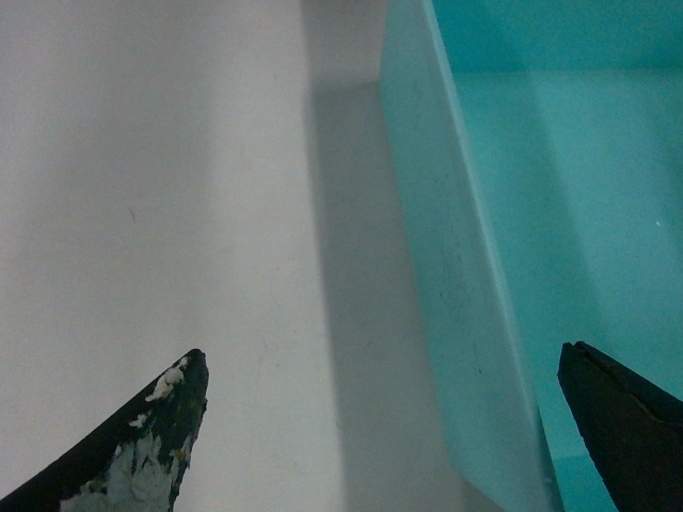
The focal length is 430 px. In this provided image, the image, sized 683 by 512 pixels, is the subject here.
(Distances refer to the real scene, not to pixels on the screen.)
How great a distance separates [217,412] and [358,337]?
0.07 m

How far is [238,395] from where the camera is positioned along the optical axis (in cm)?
18.7

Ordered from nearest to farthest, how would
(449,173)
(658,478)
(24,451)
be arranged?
(658,478) < (449,173) < (24,451)

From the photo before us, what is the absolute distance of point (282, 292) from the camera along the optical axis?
0.673 feet

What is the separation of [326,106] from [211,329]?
0.14 m

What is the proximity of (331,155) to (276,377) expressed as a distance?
12.1 cm

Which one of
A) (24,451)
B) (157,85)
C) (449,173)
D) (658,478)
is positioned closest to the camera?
(658,478)

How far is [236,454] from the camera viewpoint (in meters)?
0.18

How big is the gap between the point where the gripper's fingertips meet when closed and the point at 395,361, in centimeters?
10.2

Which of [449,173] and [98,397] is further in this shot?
[98,397]

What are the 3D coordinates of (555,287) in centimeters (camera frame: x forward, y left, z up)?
(22.5, -10.7, -1.1)

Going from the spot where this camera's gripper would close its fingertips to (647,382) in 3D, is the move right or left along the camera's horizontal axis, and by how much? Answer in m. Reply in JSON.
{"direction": "right", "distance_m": 0.048}

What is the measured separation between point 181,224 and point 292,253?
0.185 feet

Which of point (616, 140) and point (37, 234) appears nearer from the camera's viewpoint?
point (37, 234)

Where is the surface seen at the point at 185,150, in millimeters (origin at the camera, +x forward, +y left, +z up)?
(228, 87, 61)

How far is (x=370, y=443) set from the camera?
0.608 ft

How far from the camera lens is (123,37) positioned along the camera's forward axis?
0.25 meters

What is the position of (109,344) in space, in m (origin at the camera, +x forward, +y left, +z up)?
(0.189, 0.106, -0.034)

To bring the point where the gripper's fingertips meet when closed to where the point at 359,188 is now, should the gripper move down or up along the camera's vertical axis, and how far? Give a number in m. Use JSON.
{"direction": "up", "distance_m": 0.064}

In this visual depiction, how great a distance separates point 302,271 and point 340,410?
67 mm

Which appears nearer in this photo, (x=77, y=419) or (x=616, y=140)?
(x=77, y=419)

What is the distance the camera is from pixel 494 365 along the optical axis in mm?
113

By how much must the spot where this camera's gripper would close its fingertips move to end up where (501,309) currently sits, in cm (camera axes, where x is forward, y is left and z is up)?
(0.7, -2.9, 1.2)

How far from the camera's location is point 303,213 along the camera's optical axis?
0.22 metres

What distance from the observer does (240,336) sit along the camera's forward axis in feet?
0.64

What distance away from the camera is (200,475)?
174mm

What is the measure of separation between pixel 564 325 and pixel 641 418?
152mm
